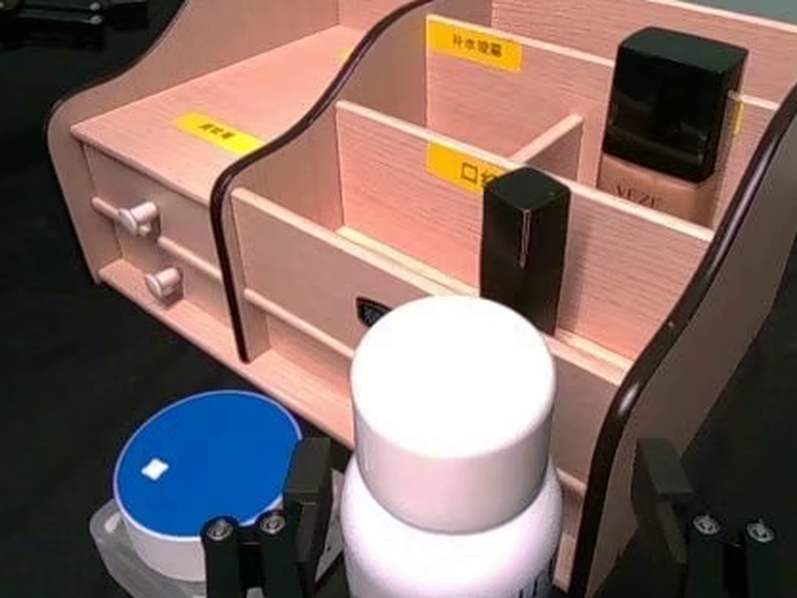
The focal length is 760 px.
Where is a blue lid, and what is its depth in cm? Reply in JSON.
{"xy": [209, 457], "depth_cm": 21.9}
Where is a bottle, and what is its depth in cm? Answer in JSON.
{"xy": [675, 79], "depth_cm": 23.7}
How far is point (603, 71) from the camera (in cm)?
29.2
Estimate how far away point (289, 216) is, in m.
0.26
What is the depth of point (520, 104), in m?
0.32
